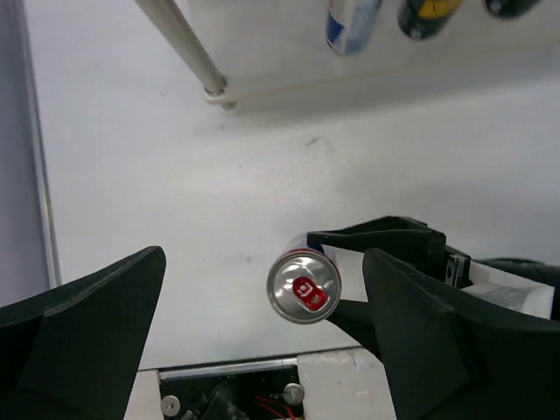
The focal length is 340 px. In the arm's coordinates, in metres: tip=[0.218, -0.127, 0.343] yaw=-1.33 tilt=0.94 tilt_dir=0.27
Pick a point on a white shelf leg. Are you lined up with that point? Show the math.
White shelf leg: pixel (164, 13)
Going straight down, the gripper lands at: (282, 241)
Offset right in the picture ≈ -0.084 m
Offset up in the picture ≈ 0.174 m
Picture right, in the arm's axes = (cos(yaw), sin(yaw)) = (cos(-1.33), sin(-1.33)) = (0.238, -0.971)
Picture up, in the arm's axes = (-sin(yaw), cos(yaw)) = (0.971, 0.238)
Move = offset right × picture right + offset up × picture up = -0.084 × (0.238, -0.971) + 0.174 × (0.971, 0.238) = (0.149, 0.123) m
Target = tip + move = (0.218, -0.127) + (0.149, 0.123) = (0.367, -0.004) m
Distance to move = √(0.149² + 0.123²) = 0.193 m
Lined up (within 0.02 m)? 0.193 ≥ 0.02, so no
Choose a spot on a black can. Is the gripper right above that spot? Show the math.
Black can: pixel (423, 17)
Going straight down, the gripper lands at: (282, 241)
Offset right in the picture ≈ 0.148 m
Offset up in the picture ≈ 0.234 m
Picture right, in the arm's axes = (cos(yaw), sin(yaw)) = (cos(-1.33), sin(-1.33)) = (0.238, -0.971)
Picture up, in the arm's axes = (-sin(yaw), cos(yaw)) = (0.971, 0.238)
Move = offset right × picture right + offset up × picture up = 0.148 × (0.238, -0.971) + 0.234 × (0.971, 0.238) = (0.262, -0.088) m
Target = tip + move = (0.218, -0.127) + (0.262, -0.088) = (0.480, -0.215) m
Distance to move = √(0.262² + (-0.088)²) = 0.276 m
Lined up (within 0.02 m)? 0.276 ≥ 0.02, so no
